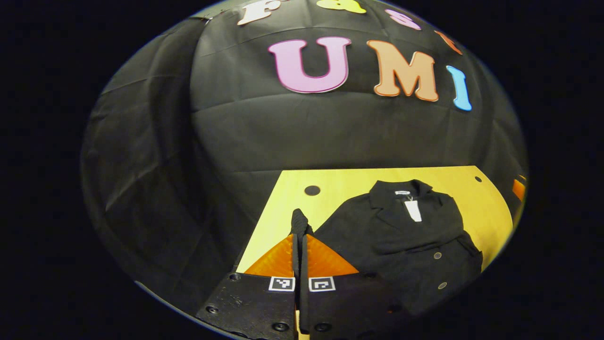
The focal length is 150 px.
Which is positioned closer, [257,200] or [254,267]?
[254,267]

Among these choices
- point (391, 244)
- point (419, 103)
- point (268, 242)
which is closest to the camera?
point (391, 244)

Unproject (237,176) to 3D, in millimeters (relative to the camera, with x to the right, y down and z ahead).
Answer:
(-322, 28, 699)

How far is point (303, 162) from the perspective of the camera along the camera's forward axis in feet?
2.097

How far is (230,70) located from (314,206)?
69.8 cm

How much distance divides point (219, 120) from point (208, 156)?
23.0cm

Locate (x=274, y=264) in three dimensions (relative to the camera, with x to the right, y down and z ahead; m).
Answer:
(-0.019, 0.071, 0.082)

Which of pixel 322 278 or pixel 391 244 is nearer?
pixel 322 278

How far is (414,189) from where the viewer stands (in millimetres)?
373

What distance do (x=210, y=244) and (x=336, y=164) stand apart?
0.730 meters

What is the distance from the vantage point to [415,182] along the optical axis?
0.383 m

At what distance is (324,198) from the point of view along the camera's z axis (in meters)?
0.430

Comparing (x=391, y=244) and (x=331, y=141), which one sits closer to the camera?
(x=391, y=244)

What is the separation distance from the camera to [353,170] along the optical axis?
0.546m

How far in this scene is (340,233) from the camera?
307mm

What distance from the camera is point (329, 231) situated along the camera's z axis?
319 millimetres

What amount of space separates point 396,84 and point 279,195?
0.634 meters

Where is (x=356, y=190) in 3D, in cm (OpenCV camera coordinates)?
(17.0, 6.6, 44.3)

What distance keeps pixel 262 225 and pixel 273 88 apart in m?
0.539

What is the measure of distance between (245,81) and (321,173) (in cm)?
53.1

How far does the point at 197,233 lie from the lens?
1.535ft

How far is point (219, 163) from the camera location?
68.6cm

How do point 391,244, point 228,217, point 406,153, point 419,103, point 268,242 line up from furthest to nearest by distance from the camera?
1. point 228,217
2. point 406,153
3. point 419,103
4. point 268,242
5. point 391,244
